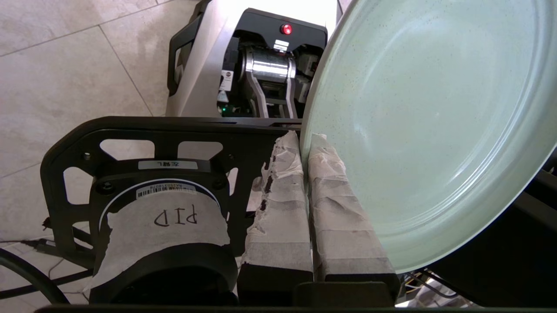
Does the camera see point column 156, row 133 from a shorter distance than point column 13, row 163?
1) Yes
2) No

1) Yes

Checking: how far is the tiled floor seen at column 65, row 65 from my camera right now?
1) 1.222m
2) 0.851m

2) 0.851m

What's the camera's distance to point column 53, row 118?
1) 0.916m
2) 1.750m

1) 0.916m

